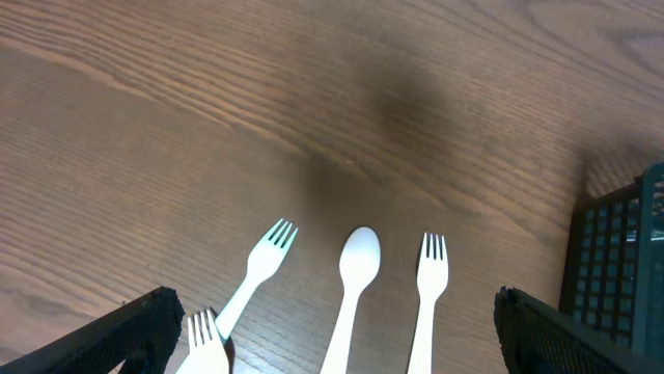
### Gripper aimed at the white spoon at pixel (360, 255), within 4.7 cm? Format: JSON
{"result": false}

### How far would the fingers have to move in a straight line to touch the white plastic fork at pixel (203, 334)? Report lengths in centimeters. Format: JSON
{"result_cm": 21.7}

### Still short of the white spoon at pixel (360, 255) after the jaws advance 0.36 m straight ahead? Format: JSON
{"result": false}

